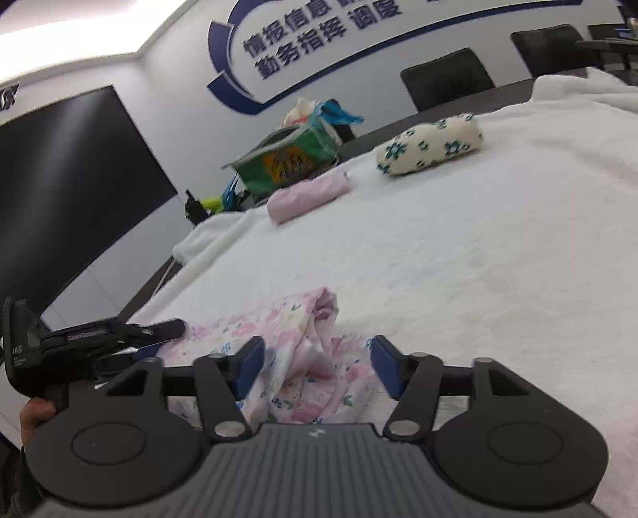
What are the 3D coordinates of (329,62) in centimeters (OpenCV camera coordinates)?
(8.9, -180.3, 212.7)

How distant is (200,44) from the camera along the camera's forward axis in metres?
2.129

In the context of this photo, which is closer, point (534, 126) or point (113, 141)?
point (534, 126)

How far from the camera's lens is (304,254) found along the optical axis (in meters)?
0.379

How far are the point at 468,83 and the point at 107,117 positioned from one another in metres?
2.826

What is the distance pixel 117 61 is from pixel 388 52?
2.755 metres

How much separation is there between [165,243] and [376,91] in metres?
2.244

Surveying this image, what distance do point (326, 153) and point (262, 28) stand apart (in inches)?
91.25

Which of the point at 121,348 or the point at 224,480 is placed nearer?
the point at 224,480

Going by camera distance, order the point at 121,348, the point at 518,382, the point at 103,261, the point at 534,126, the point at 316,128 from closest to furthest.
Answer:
1. the point at 518,382
2. the point at 121,348
3. the point at 534,126
4. the point at 316,128
5. the point at 103,261

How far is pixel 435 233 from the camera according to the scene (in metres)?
0.264

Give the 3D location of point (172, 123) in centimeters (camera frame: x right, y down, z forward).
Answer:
(-153.2, -153.8, 257.5)

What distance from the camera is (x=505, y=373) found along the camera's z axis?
0.237 feet

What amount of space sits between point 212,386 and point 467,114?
0.454 meters

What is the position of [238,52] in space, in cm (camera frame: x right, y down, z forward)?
(-75.6, -204.3, 216.2)

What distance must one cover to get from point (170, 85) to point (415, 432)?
11.427 ft

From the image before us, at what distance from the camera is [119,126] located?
2.031 metres

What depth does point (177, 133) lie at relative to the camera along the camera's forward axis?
2.605 meters

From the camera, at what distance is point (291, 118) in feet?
5.952

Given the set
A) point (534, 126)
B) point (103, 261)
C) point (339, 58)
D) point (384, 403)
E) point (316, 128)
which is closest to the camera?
point (384, 403)

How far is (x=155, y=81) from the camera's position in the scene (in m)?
2.404

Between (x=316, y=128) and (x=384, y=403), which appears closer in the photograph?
(x=384, y=403)

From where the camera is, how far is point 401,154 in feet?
1.302
